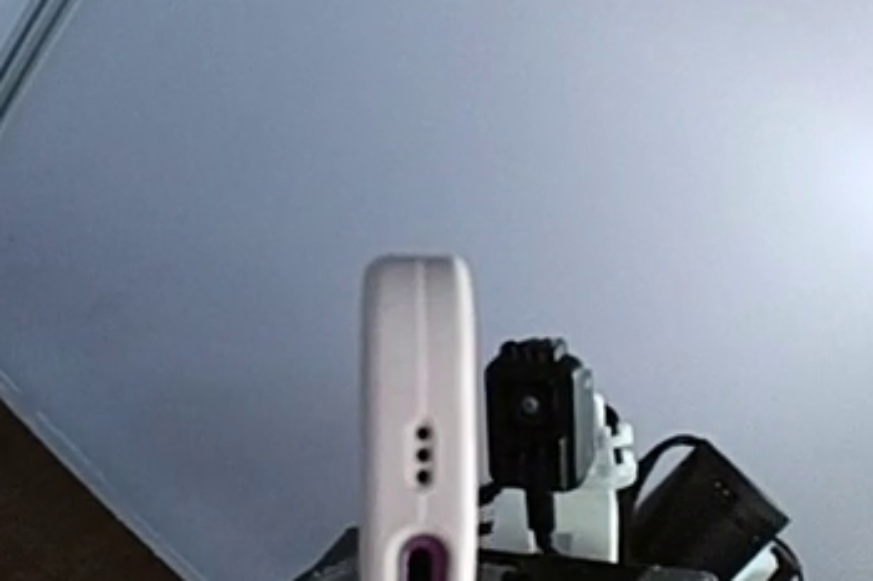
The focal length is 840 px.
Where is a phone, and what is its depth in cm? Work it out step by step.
Location: (420, 337)
Opposite edges: (363, 515), (477, 516)
Span in pixels = sqrt((477 - 363)**2 + (516 - 515)**2) = 114 px
Physical span ~ 1.1 cm
Depth = focal length * physical span / span in pixels = 840 * 1.1 / 114 = 8.1 cm
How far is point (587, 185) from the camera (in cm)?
71.0
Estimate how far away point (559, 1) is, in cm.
71.2
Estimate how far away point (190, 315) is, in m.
0.81
